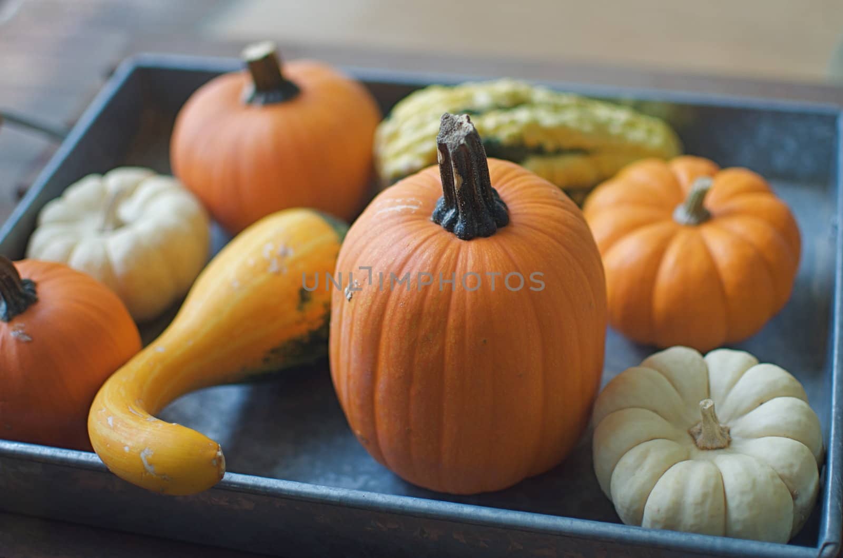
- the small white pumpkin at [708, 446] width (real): 0.08m.
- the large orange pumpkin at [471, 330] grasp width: 0.10m.
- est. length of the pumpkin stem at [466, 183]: 0.04m.
